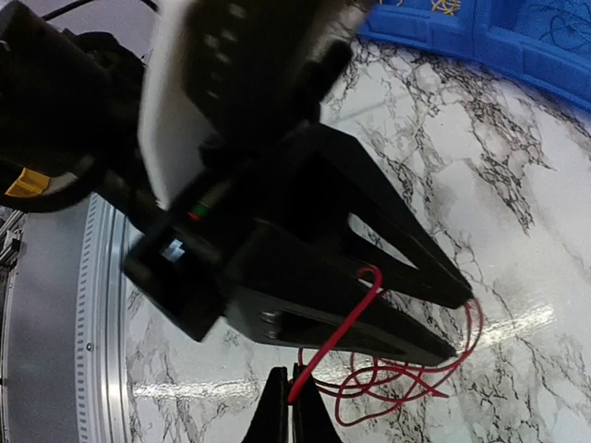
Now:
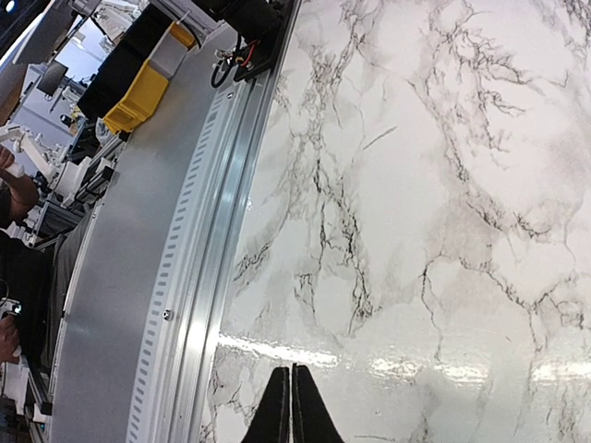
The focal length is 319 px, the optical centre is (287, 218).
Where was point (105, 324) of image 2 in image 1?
[43, 373]
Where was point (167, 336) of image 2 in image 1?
[92, 363]
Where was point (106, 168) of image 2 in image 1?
[14, 240]
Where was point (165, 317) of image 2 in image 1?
[88, 348]
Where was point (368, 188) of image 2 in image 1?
hidden
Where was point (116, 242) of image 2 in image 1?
[37, 303]
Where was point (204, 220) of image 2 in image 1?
[102, 272]
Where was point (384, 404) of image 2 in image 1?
[225, 361]
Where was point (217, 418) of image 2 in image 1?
[137, 407]
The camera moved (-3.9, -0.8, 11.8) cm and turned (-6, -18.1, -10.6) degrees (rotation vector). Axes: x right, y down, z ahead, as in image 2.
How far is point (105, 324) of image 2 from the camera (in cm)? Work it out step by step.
Same point in image 1: (43, 373)
Lens distortion: too large to triangulate
Depth ≈ 37.8 cm
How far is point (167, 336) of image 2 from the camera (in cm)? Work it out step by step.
Same point in image 1: (92, 363)
Lens distortion: too large to triangulate
Depth ≈ 27.3 cm
